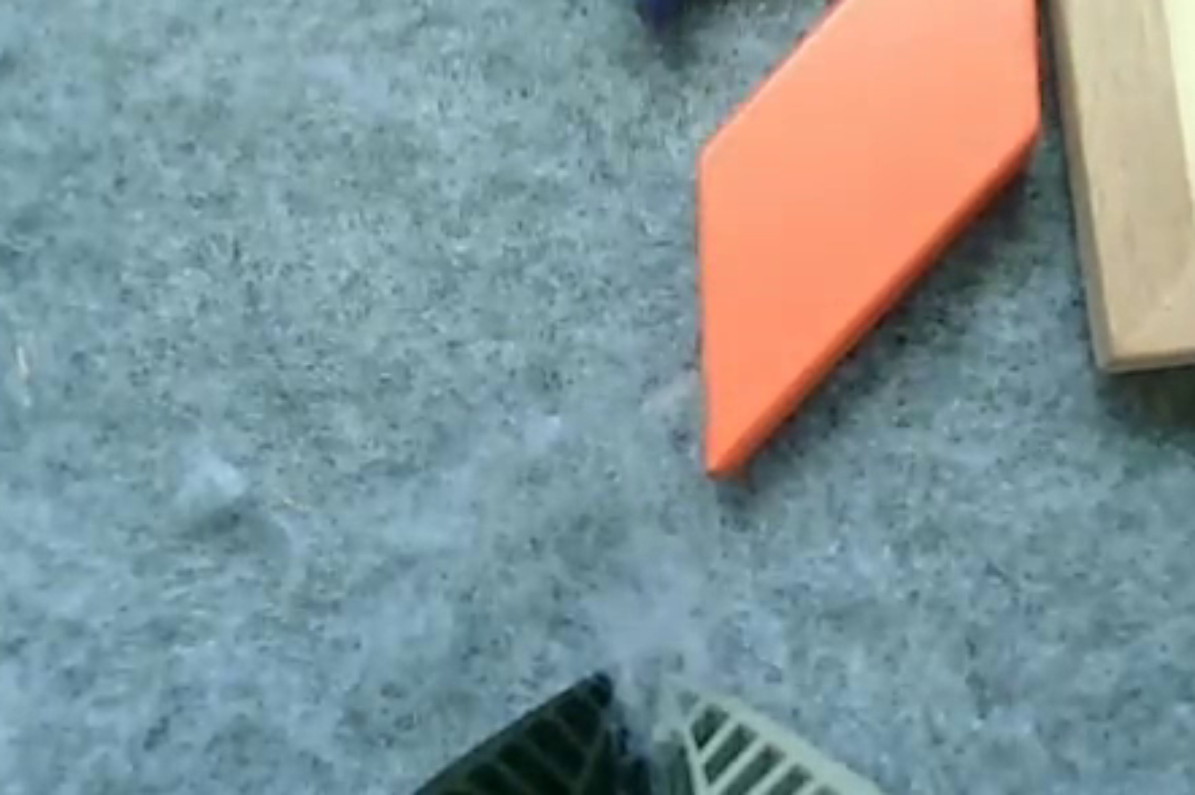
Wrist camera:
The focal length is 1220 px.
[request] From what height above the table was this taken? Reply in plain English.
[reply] The lens's height over the table is 5 in.
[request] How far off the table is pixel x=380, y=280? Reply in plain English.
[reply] Relative to the table, the height of pixel x=380, y=280 is 0 in.
